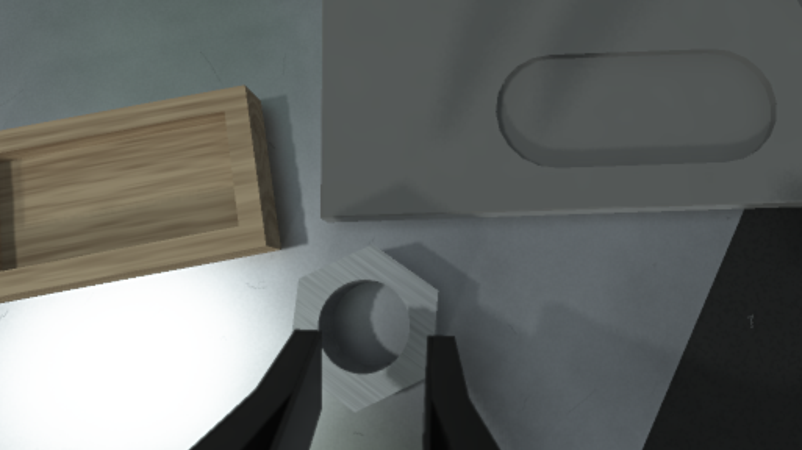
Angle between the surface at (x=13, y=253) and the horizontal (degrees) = 0
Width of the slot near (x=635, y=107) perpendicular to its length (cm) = 3.6
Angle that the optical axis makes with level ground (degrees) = 81
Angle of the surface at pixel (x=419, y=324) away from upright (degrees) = 90
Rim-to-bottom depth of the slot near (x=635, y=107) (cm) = 0.3
